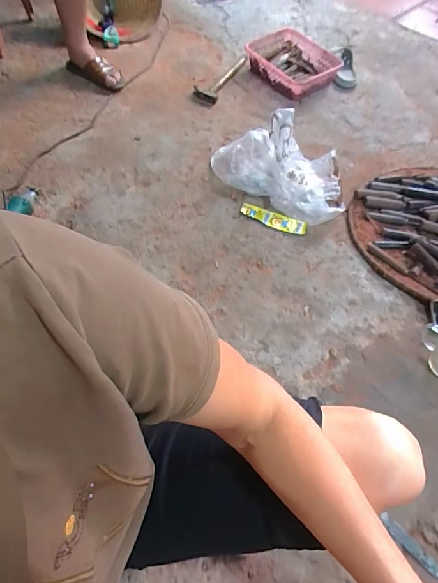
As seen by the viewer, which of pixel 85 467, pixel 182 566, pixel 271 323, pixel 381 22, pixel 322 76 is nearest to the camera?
pixel 85 467

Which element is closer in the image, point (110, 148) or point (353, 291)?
point (353, 291)

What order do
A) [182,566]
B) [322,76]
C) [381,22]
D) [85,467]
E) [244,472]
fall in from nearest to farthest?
[85,467] < [244,472] < [182,566] < [322,76] < [381,22]

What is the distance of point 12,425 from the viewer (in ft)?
0.527

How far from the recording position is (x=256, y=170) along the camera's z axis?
3.436 feet

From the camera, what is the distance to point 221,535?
0.406 meters

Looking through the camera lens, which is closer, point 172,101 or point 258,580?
point 258,580

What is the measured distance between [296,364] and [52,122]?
3.086ft

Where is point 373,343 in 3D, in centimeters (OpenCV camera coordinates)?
(33.1, 11.1, 80.9)

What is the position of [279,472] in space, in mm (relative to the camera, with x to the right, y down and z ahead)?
(55, 162, 338)

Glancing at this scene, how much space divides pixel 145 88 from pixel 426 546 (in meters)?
1.359

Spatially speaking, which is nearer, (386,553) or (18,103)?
(386,553)

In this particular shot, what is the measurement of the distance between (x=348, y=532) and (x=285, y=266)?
672mm

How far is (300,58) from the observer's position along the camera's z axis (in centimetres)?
132.9

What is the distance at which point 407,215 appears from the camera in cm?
98.6

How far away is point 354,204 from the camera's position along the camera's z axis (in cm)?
102.9

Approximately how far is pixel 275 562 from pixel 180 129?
107.5cm

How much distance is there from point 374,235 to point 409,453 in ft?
2.336

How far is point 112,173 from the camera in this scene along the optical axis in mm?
1040

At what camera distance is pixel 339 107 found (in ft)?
4.233

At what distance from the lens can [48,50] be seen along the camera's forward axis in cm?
121.0

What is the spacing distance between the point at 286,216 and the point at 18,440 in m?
0.918

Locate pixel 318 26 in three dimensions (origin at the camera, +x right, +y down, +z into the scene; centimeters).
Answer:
(40.5, -108.1, 154.1)
